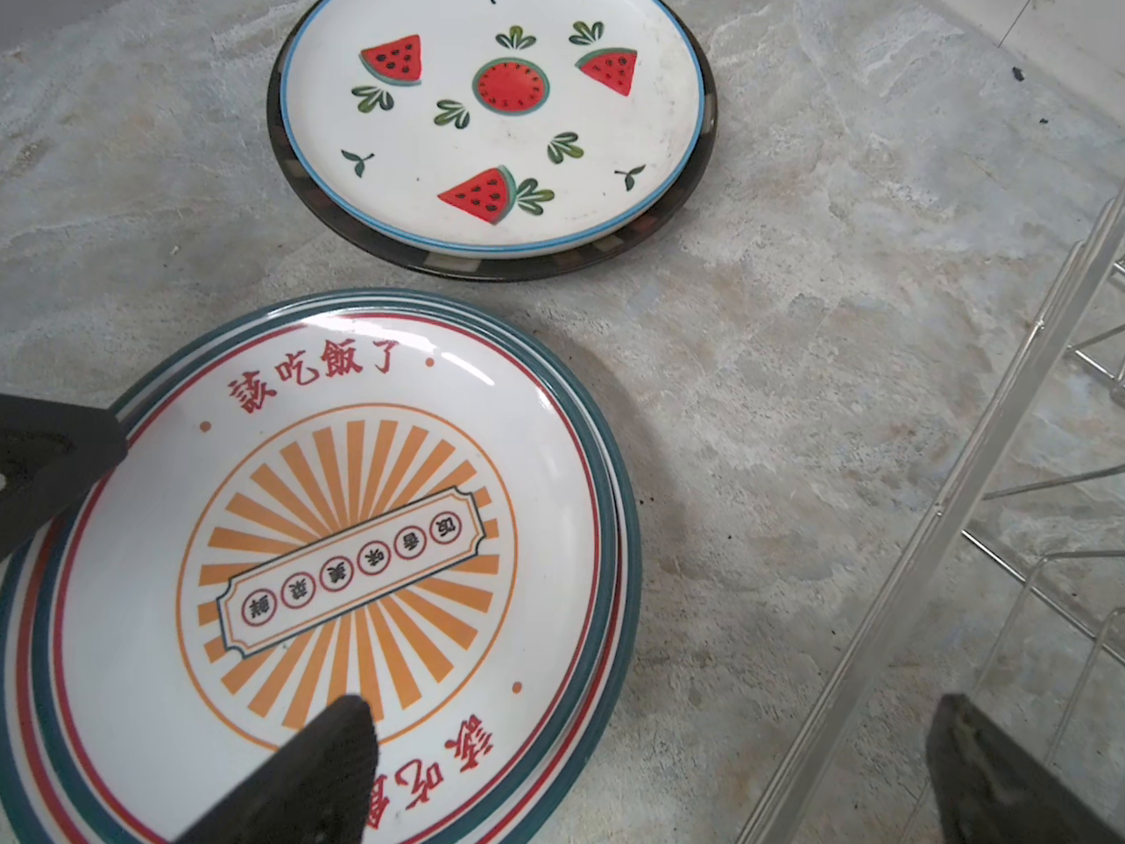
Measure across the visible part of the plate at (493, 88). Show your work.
Actual size ≈ 20.8 cm
Edges: (279, 106), (706, 95)
Apparent size = √((706 − 279)² + (106 − 95)²) = 427 px
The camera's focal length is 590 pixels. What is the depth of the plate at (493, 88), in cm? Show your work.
Distance from the camera = focal length × actual size / apparent size = 590 × 20.8 / 427 = 28.7 cm
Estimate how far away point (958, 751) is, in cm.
8.2
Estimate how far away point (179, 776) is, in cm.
17.9
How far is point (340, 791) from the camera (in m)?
0.082
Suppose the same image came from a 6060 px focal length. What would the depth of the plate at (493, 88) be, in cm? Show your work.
Distance from the camera = focal length × actual size / apparent size = 6060 × 20.8 / 427 = 295.2 cm
